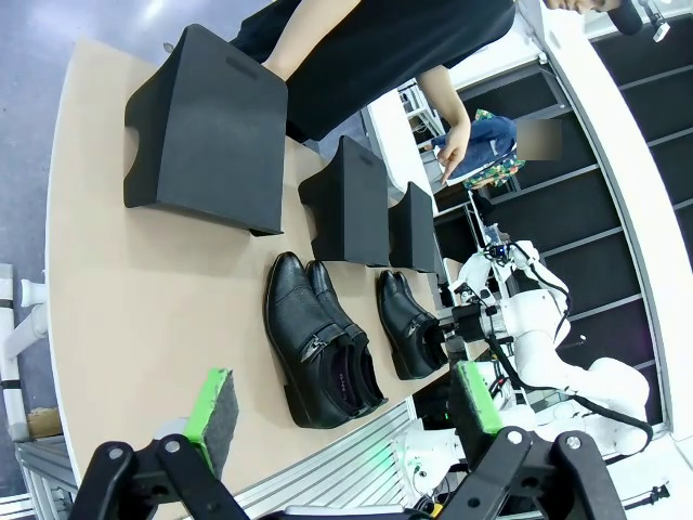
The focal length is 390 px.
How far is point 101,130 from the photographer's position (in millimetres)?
385

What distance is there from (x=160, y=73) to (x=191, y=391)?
0.385 m

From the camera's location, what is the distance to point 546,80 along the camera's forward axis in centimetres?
452.6

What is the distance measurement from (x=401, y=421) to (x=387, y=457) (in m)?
0.164

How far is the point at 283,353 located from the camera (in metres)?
0.539

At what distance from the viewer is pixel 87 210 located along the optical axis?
0.351 meters

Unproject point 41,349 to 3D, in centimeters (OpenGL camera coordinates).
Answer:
(-102.3, -28.0, -101.8)

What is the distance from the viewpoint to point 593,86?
395.7 centimetres

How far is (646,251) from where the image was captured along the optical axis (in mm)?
3606

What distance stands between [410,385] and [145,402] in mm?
714

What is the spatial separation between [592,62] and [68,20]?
18.165ft

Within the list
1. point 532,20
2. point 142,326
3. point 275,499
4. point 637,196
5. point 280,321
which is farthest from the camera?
point 532,20

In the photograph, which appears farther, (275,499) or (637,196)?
(637,196)

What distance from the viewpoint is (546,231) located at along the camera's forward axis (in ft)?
14.861

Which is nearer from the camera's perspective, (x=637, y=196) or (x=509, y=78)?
(x=637, y=196)

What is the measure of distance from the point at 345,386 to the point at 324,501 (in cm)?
38.7

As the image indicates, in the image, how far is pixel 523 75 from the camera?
468.8cm

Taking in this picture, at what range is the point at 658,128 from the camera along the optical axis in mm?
3633

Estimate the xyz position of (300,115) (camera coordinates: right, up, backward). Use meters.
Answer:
(-0.106, 0.352, -0.869)

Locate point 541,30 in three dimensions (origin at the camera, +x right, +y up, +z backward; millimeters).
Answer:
(2586, 3101, -4064)

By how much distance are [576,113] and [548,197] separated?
1.246m

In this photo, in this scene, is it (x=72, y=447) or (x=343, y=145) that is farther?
(x=343, y=145)

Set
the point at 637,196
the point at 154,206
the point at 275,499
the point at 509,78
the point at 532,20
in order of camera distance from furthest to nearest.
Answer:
1. the point at 509,78
2. the point at 532,20
3. the point at 637,196
4. the point at 275,499
5. the point at 154,206
